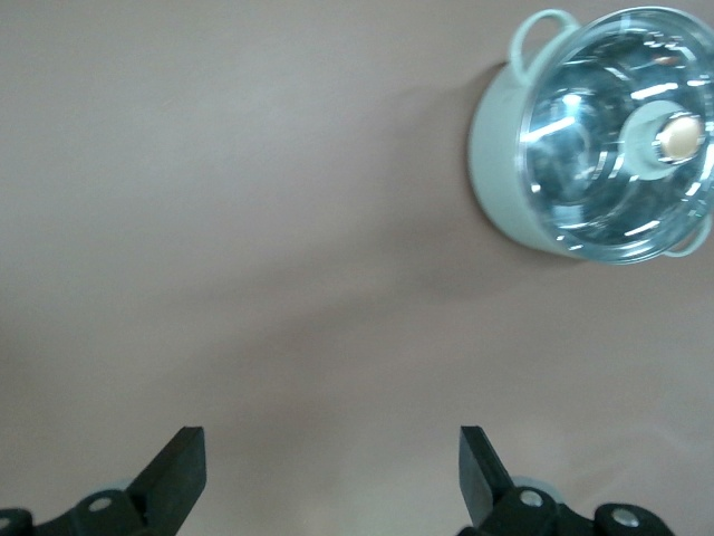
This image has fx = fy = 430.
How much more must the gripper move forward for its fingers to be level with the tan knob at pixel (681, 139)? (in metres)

0.215 m.

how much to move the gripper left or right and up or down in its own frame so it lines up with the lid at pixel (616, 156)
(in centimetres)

It's 25.9 cm to the right and 15.2 cm up.

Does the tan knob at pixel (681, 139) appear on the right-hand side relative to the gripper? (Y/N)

Y.

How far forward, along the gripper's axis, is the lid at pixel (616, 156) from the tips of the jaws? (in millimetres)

The lid at pixel (616, 156): 268 mm.

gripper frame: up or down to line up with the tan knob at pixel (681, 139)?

You'd move up.

